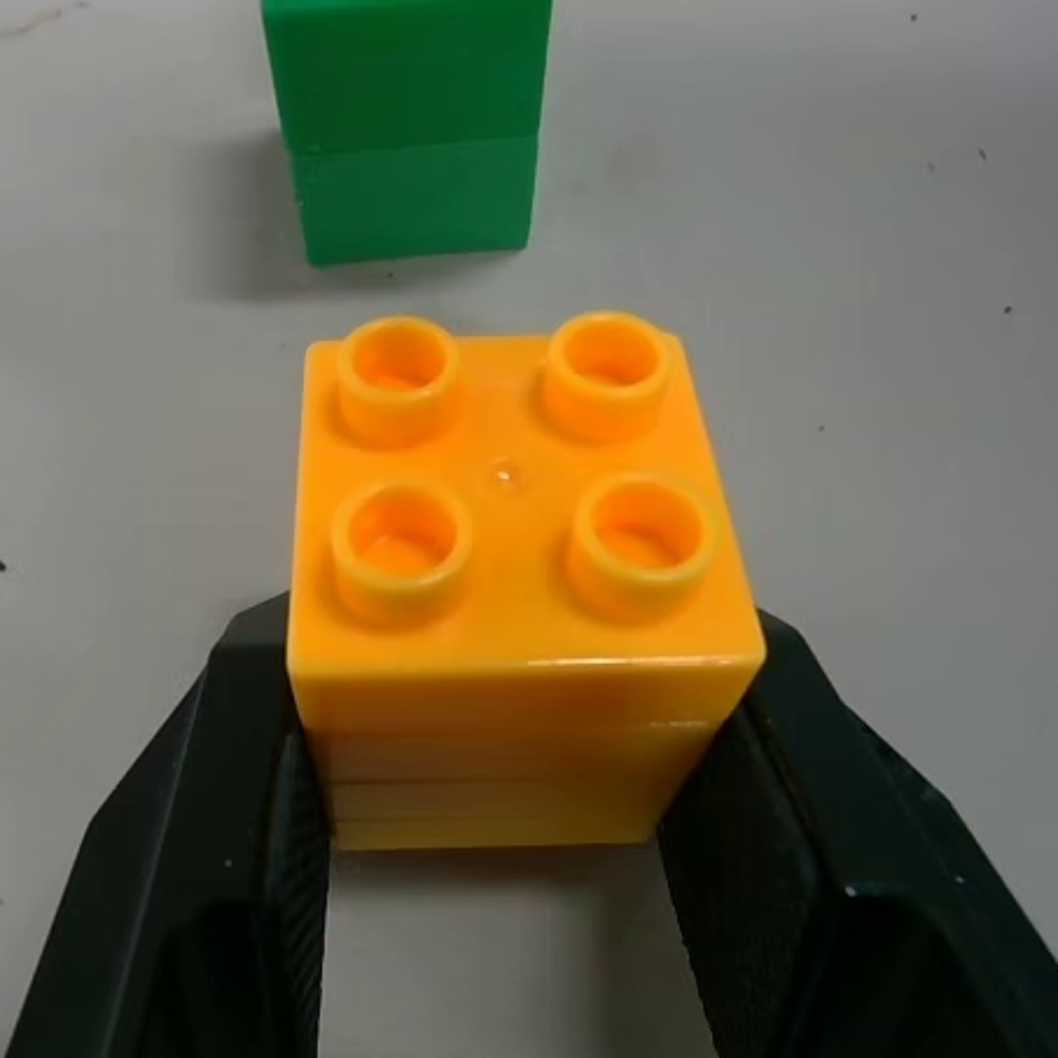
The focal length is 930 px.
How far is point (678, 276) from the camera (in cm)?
12.8
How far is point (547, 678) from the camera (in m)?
0.065
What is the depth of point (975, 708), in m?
0.093
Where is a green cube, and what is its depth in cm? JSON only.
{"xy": [405, 115], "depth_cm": 10.9}
